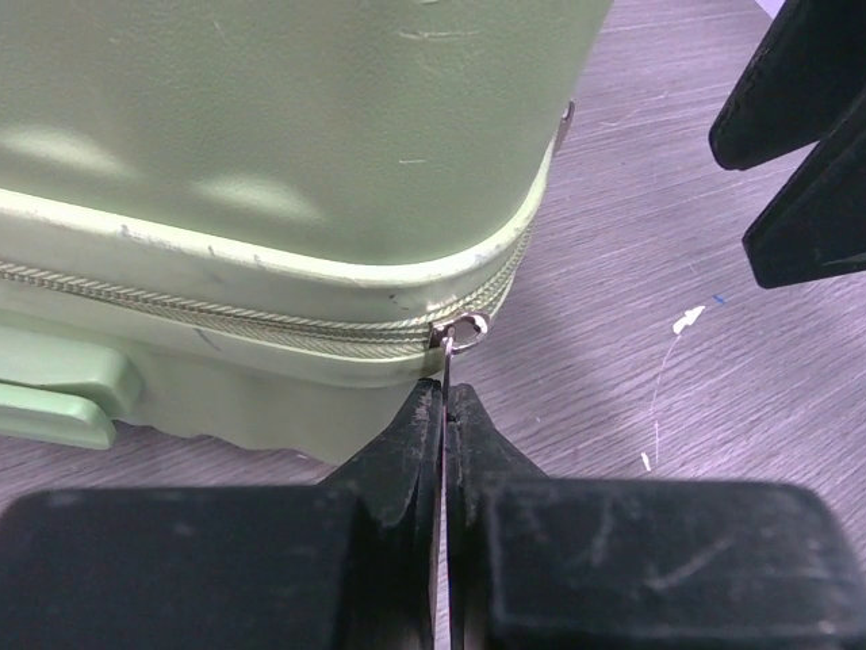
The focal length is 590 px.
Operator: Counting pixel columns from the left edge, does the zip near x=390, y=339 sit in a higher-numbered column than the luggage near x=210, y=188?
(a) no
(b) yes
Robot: b
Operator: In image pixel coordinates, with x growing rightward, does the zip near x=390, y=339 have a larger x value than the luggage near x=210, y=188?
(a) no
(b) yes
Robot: b
